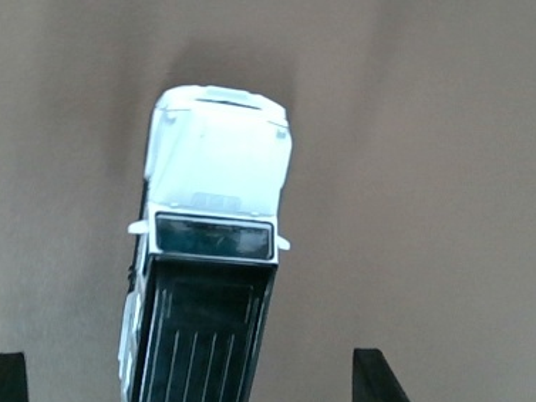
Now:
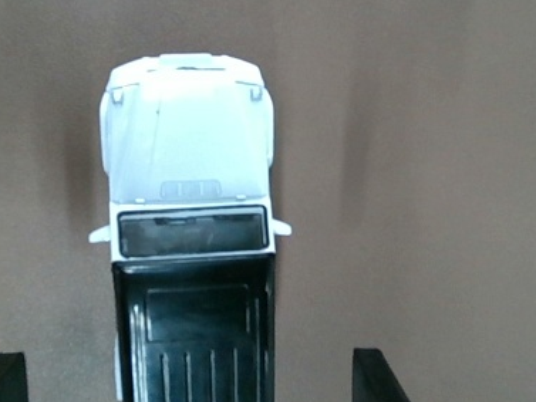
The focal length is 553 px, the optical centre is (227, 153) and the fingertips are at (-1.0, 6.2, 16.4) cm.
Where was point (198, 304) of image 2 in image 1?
[211, 295]
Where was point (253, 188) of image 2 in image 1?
[265, 208]
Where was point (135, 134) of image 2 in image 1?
[180, 150]
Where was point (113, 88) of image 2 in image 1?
[166, 109]
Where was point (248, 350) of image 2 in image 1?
[242, 336]
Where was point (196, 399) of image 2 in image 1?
[195, 369]
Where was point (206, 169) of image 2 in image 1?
[232, 188]
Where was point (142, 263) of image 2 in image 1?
[174, 257]
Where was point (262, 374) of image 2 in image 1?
[249, 356]
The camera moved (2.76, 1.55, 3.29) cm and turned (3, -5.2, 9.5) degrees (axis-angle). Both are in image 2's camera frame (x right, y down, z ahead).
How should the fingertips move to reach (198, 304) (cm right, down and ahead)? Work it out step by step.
In image 1: (211, 295)
Lens distortion: small
Without the rotation = (211, 295) rotated by (-3, 5.2, -9.5) degrees = (288, 323)
Disparity in x = 288 - 198 = 90 px
Pixels from centre = 288 - 227 = 61 px
Depth = (focal length · move right - pixels from centre · move ahead) / disparity = (553 · 2.76 - 61 · 3.29) / 90 = (1526.28 - 200.69) / 90 = 1325.59 / 90 = 14.7 cm
Right of the camera = (x - centre x) · depth / focal length = (198 - 227) · 14.7 / 553 = -0.8 cm
Down from the camera = (y - centre y) · depth / focal length = (304 - 153) · 14.7 / 553 = 4.0 cm
Offset = (right, down, depth) - fingertips = (-0.8, 4.0, 14.7) - (-1.0, 6.2, 16.4) = (0.2, -2.2, -1.7) cm
Between the fingers? no
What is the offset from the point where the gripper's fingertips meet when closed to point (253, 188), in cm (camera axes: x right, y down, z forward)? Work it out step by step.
In image 1: (265, 208)
Lens distortion: small
Without the rotation = (265, 208) rotated by (-3, 5.2, -9.5) degrees = (327, 227)
Disparity in x = 327 - 253 = 74 px
Pixels from centre = 327 - 227 = 100 px
Depth = (focal length · move right - pixels from centre · move ahead) / disparity = (553 · 2.76 - 100 · 3.29) / 74 = (1526.28 - 329) / 74 = 1197.28 / 74 = 16.2 cm
Right of the camera = (x - centre x) · depth / focal length = (253 - 227) · 16.2 / 553 = 0.8 cm
Down from the camera = (y - centre y) · depth / focal length = (188 - 153) · 16.2 / 553 = 1.0 cm
Offset = (right, down, depth) - fingertips = (0.8, 1.0, 16.2) - (-1.0, 6.2, 16.4) = (1.8, -5.2, -0.2) cm
Between the fingers? no
